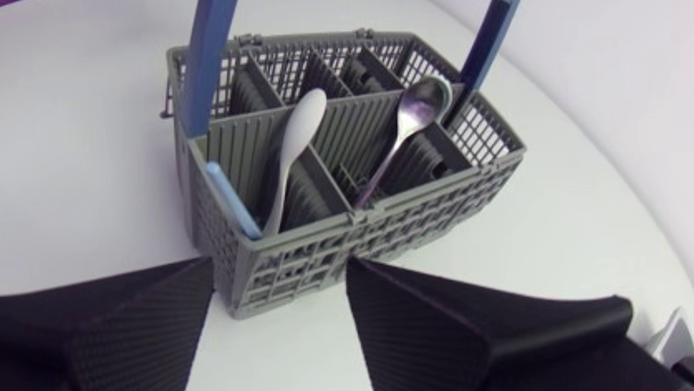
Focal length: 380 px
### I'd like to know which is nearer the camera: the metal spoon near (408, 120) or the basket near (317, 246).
The basket

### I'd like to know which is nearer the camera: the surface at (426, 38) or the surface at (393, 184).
The surface at (393, 184)

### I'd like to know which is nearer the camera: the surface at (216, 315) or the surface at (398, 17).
The surface at (216, 315)

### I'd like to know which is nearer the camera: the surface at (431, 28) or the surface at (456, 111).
The surface at (456, 111)

